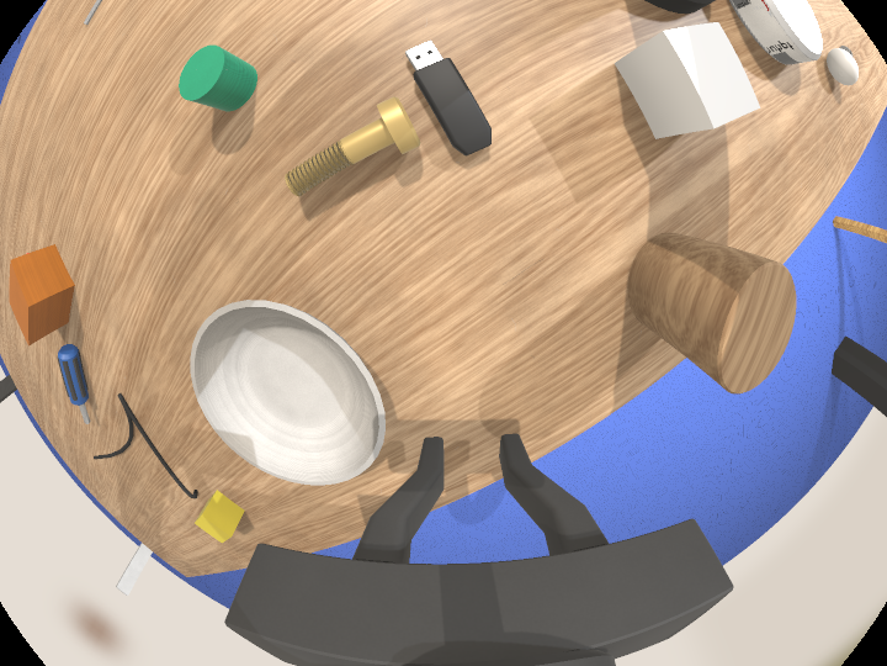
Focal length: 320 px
> Which way to the cylinder located at (x=715, y=306) from the tool tip, left or right?
Right.
> Along the gripper frame's vertical axis, how far is the cap from where the gripper points? Give it in centimetres. Roughly is fine.
Up 17 centimetres.
> sideways offset the cap vs gripper
Give it in centimetres. Roughly is fine.
Left 10 centimetres.
> Left or right: where is the plug relative to the jaws?
Left.
> Which way is the bowl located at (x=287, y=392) from the gripper, left or right?
Left.
> Which of the cube located at (x=219, y=517) and the bolt has the smaller distance to the fingertips?
The bolt.
> Am I to the right of the block located at (x=684, y=85), meaning I should slide left? Reply YES or NO.
NO.
> Along the gripper's pointing direction, would the plug lie beyond a 2 centimetres advance? Reply YES or NO.
NO.
